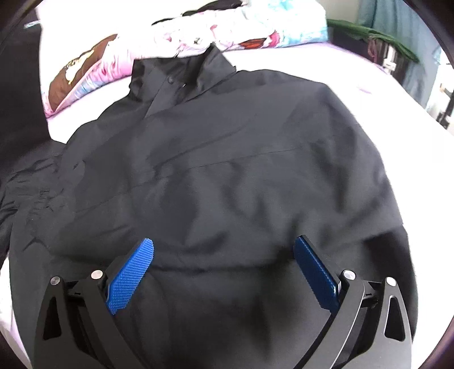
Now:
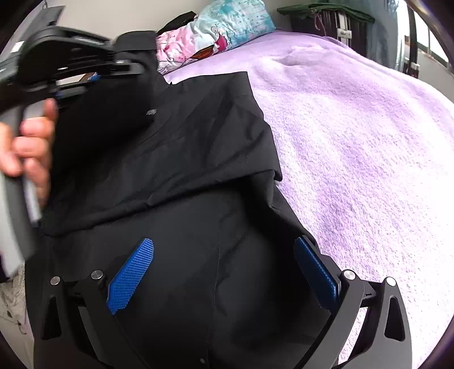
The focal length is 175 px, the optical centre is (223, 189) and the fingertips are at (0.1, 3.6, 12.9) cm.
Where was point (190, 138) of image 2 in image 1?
[303, 156]
